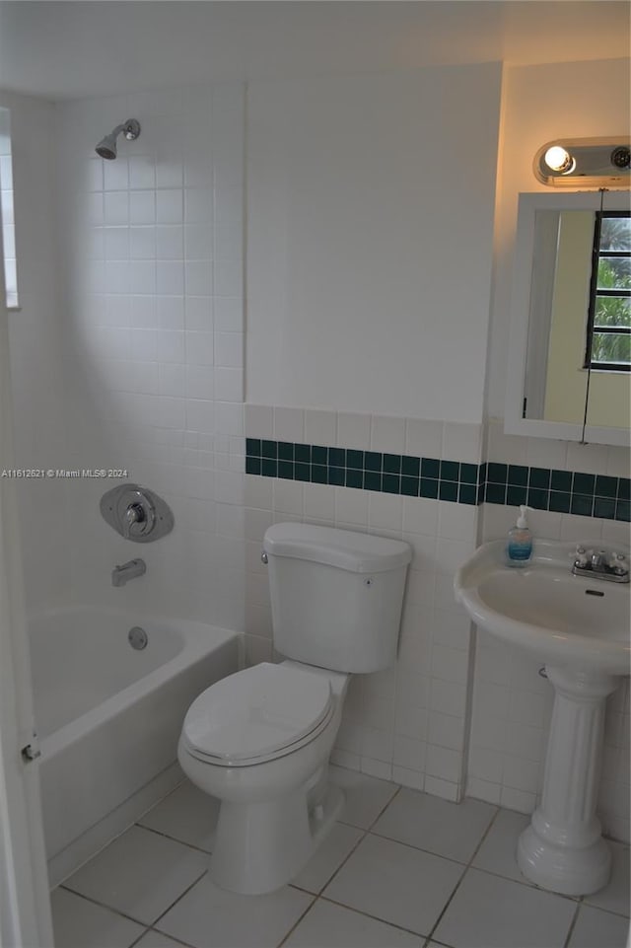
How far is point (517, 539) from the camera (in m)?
2.418
